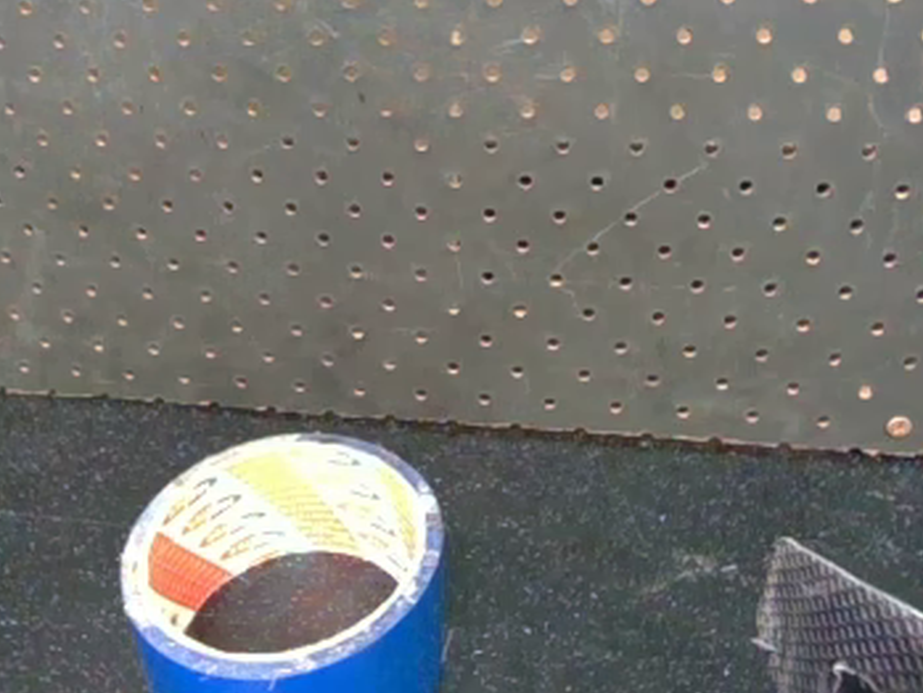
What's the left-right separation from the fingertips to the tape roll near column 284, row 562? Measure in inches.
1.3 inches left.

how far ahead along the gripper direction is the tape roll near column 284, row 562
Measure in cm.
14.8 centimeters.

